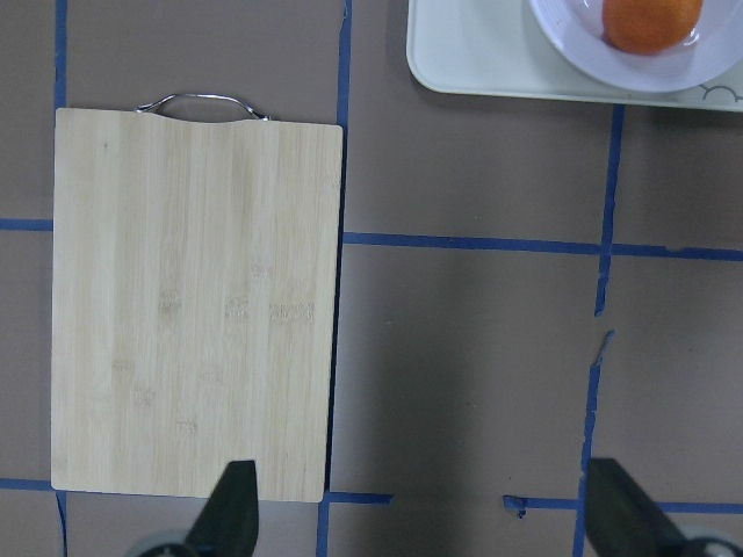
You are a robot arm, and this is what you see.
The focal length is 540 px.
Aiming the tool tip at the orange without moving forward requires twenty centimetres to the right and twenty-three centimetres up.
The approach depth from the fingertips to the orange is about twenty-eight centimetres.
